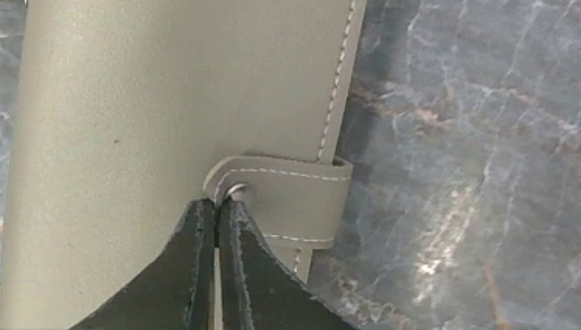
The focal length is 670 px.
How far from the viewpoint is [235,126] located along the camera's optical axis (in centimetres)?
15.1

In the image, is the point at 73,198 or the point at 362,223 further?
the point at 362,223

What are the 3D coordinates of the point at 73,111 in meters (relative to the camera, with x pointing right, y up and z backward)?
(-0.049, 0.012, -0.147)

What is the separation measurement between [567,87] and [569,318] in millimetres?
59

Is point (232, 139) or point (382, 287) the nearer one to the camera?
point (232, 139)

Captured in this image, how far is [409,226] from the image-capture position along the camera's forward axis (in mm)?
182

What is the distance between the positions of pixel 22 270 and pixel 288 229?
0.064m

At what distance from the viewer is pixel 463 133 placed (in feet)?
0.585

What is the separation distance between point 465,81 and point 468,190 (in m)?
0.028

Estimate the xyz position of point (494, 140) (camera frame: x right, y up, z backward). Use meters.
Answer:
(0.052, 0.006, -0.178)

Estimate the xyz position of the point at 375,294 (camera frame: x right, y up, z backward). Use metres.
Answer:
(0.022, -0.035, -0.185)

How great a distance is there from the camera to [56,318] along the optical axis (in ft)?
0.514

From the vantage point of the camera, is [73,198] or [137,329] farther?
[73,198]

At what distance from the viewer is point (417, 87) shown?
178 mm

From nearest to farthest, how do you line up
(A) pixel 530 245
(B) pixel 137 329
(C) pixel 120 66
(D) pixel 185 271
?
1. (B) pixel 137 329
2. (D) pixel 185 271
3. (C) pixel 120 66
4. (A) pixel 530 245

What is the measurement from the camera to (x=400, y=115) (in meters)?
0.180

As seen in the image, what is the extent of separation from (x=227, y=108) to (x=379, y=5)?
0.179 ft

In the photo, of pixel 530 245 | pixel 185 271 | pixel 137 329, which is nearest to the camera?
pixel 137 329

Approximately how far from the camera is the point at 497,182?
17.9 cm

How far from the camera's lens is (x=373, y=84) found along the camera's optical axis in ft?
0.589

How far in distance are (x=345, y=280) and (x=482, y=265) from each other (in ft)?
0.117

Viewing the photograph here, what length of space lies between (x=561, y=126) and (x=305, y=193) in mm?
70

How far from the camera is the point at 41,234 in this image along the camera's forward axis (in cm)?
15.3
